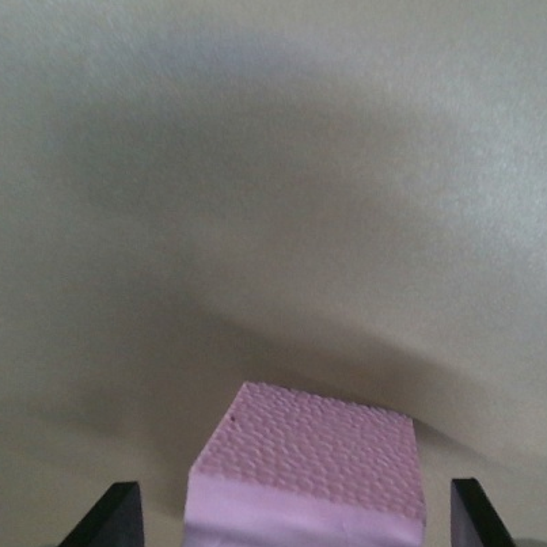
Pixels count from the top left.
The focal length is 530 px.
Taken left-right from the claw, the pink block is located 0.004 m right.
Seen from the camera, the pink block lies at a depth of 0.129 m.
